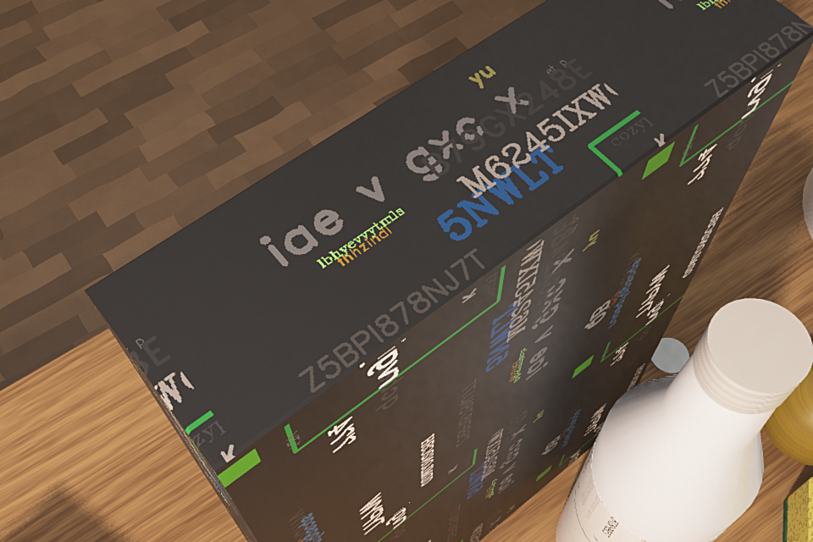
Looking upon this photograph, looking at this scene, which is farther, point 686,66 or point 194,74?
point 194,74

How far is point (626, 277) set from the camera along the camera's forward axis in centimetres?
29.4

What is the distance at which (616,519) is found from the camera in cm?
35.9

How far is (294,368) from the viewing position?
199mm

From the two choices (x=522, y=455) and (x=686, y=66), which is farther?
(x=522, y=455)

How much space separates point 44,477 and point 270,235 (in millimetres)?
338

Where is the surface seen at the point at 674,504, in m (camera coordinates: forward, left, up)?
(0.327, -0.094, -0.082)

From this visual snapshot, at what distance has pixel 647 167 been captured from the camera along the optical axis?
23.2 centimetres

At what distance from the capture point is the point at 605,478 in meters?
0.351

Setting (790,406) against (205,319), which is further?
(790,406)

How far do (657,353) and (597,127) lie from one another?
0.314 metres

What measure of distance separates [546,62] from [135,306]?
0.119 meters

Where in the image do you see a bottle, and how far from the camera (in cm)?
(691, 435), 30.2 cm

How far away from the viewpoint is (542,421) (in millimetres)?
365

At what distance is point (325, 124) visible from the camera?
1371 millimetres

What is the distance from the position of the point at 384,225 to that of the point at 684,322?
0.356 metres

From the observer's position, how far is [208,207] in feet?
4.268

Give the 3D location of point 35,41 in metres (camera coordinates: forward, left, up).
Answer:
(1.461, 0.581, 0.359)
